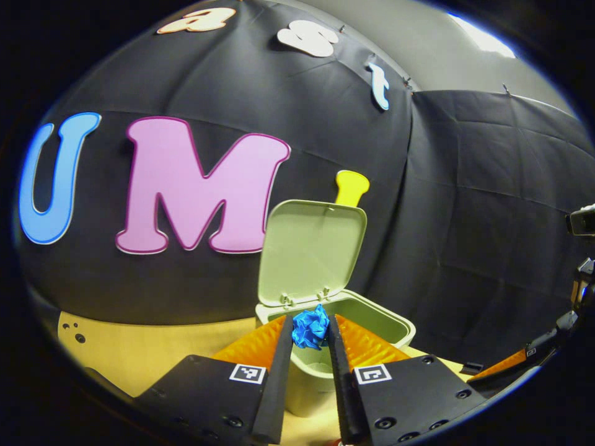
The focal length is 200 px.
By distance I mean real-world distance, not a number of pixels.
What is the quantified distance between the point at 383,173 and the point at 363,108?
0.938 feet

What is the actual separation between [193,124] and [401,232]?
2.844 feet

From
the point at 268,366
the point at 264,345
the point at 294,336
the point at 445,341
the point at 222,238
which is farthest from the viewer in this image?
the point at 445,341

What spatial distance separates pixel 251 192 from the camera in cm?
44.2

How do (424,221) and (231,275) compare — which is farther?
(424,221)

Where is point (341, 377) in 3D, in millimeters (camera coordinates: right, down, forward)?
(18, 76, 59)

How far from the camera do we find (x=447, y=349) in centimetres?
52.7

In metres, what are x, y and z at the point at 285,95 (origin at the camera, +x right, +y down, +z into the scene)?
(-0.036, -0.369, 0.410)

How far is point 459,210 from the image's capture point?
66.1 centimetres

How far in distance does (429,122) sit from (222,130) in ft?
3.35

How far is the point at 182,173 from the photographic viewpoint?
343mm

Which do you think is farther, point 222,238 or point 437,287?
point 437,287

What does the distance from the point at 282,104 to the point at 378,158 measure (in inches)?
16.08

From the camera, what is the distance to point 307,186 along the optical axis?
52.1cm

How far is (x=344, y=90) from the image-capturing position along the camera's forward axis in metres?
0.49

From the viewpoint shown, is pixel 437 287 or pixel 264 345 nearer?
pixel 264 345

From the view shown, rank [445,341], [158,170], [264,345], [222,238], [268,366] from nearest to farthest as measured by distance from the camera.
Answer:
1. [268,366]
2. [264,345]
3. [158,170]
4. [222,238]
5. [445,341]

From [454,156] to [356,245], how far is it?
0.81m

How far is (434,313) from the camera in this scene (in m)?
0.66

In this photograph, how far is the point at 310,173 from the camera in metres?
0.52

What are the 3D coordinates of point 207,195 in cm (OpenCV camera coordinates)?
(-19.0, -6.7, 38.8)

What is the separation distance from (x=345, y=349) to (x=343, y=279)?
0.30 meters

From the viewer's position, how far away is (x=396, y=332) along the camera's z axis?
0.811ft
